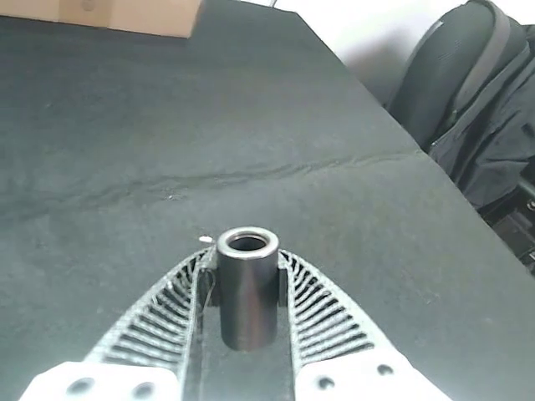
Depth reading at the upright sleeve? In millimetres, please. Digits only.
118
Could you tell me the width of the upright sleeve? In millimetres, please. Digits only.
21
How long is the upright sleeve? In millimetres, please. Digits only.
41
